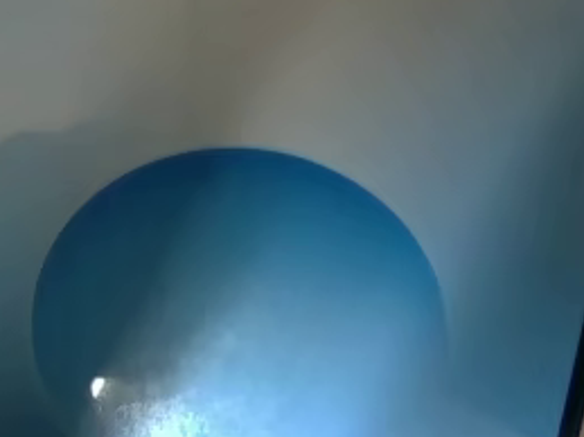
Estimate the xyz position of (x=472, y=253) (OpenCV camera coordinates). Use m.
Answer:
(0.018, 0.004, 0.076)

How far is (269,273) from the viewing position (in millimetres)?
76

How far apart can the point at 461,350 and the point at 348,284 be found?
0.048 ft

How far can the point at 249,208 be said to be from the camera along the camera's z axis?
0.241ft

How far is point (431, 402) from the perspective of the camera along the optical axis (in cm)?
8.2

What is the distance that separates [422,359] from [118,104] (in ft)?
0.136

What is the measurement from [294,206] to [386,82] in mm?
15

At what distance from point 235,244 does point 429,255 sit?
0.020 m

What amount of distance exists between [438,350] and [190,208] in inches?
1.21

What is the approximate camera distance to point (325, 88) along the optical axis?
70 millimetres

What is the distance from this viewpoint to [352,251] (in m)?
0.075

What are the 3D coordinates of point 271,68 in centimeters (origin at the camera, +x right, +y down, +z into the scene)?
(-0.2, -1.4, 6.9)

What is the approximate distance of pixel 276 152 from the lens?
7.2 centimetres

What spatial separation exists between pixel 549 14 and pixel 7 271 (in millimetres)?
58

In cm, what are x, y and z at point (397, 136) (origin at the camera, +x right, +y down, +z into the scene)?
(1.0, -0.8, 7.2)

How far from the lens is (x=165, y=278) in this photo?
2.97 inches

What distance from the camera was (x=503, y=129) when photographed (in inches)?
2.83

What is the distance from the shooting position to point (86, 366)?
0.257 feet
